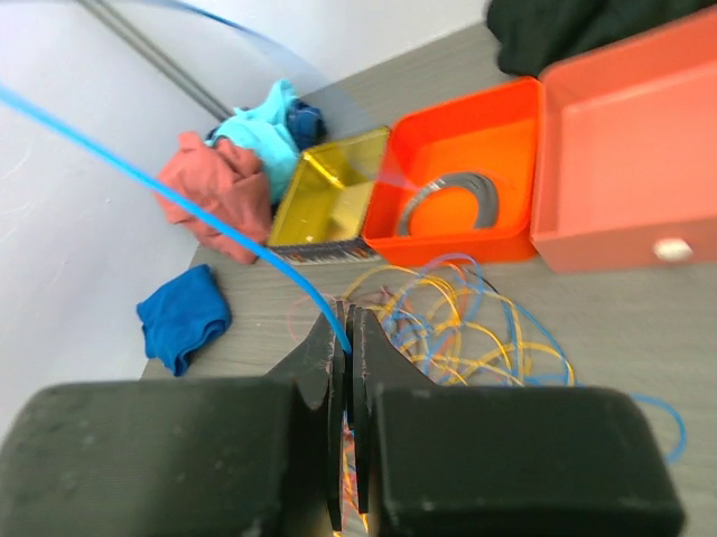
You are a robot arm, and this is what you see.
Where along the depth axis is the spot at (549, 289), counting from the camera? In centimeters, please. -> 39.3cm.
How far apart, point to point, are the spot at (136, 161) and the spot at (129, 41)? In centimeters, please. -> 22.5cm.
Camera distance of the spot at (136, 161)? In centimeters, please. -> 83.2cm.
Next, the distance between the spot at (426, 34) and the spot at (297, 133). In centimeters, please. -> 25.5cm.
